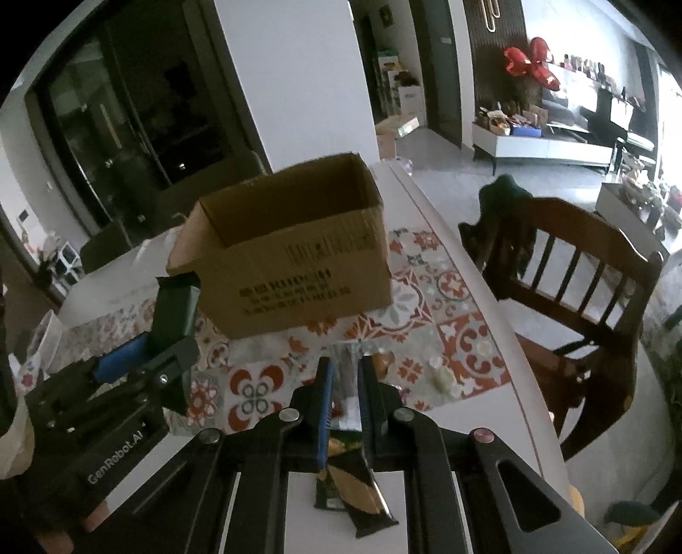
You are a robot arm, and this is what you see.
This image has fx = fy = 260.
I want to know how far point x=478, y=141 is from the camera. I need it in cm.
Roughly 182.4 cm from the viewpoint.
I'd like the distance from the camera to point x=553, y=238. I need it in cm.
Around 33.6 cm.
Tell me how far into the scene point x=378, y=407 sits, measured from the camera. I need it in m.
Roughly 0.081 m from the viewpoint.
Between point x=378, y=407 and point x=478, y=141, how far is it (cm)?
It's about 251.5 cm.
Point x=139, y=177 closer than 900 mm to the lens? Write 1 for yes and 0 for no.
0
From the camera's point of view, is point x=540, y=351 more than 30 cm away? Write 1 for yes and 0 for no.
1
